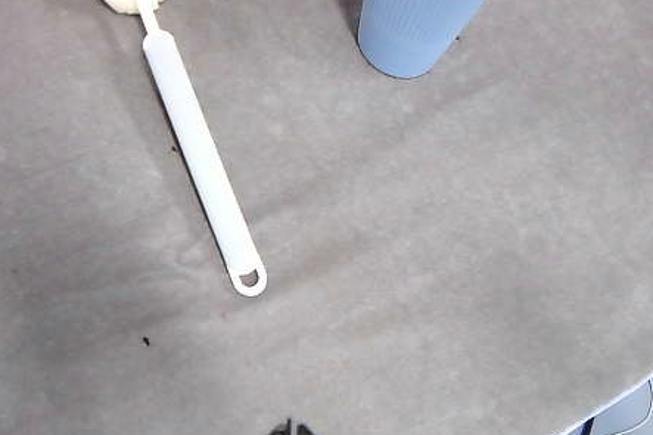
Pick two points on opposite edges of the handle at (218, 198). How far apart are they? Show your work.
True size ≈ 17.2 cm
Edge pixels: (151, 28), (256, 294)
Apparent size = √((256 − 151)² + (294 − 28)²) = 286 px
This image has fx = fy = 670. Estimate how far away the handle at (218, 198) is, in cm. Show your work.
Depth = focal length × true size / apparent size = 670 × 17.2 / 286 = 40.3 cm
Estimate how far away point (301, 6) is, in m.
0.45
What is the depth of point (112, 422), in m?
0.33
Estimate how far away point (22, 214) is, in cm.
36.4
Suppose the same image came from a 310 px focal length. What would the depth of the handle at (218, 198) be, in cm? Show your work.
Depth = focal length × true size / apparent size = 310 × 17.2 / 286 = 18.6 cm
